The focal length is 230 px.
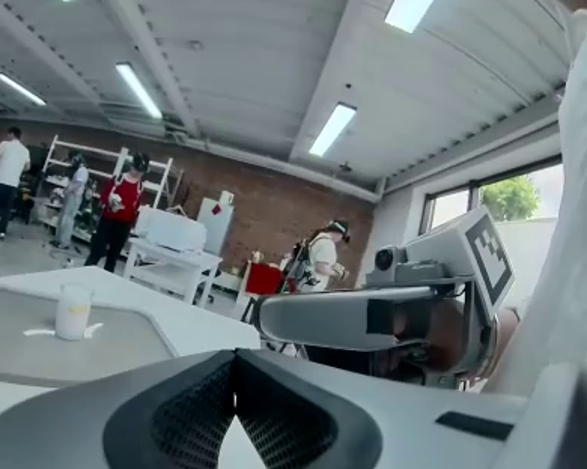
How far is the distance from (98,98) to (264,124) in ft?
10.553

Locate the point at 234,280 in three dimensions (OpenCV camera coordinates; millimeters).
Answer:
(-1086, 868, 4090)

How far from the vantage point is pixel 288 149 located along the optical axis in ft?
13.387

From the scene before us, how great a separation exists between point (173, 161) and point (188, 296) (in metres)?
3.536

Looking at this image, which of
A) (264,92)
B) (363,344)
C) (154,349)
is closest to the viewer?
(363,344)

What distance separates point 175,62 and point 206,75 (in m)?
0.435

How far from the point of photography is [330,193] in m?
4.468

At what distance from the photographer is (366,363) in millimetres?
156

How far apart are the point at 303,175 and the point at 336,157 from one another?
2.168ft

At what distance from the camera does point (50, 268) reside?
164.6cm

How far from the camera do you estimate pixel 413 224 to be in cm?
354.2

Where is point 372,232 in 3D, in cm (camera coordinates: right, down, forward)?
(154.0, -4.3, 450.1)

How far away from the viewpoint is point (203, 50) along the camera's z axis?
6.427ft

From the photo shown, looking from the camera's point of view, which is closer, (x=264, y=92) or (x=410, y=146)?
(x=264, y=92)

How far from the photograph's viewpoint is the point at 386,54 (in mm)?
1729

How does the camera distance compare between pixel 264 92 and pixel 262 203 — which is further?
pixel 262 203

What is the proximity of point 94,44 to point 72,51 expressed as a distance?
539mm

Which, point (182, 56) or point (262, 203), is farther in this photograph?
point (262, 203)

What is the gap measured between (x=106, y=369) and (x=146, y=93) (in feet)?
10.949

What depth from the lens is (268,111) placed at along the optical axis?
3.048m

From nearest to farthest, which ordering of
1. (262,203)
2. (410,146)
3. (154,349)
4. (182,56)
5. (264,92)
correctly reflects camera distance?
(154,349), (182,56), (264,92), (410,146), (262,203)

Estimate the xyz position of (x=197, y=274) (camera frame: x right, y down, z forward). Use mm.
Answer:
(-623, 270, 1398)

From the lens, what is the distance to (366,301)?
120mm
